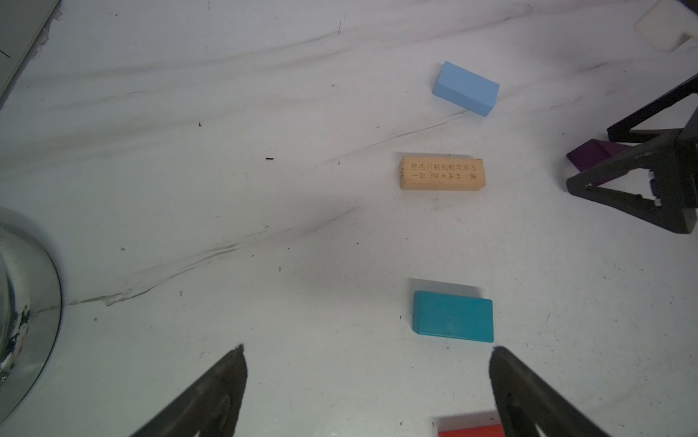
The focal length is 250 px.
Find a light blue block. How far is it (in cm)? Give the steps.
Location: (461, 87)
Endpoints: (438, 77), (495, 102)
Size in pixels = sqrt((495 - 438)^2 + (102 - 77)^2) = 62 px
Physical size: about 5.9 cm
Distance from the camera = focal length * physical size / size in pixels = 250 * 5.9 / 62 = 23.8 cm
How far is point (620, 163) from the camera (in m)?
0.184
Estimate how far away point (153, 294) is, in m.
0.176
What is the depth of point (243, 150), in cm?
21.0
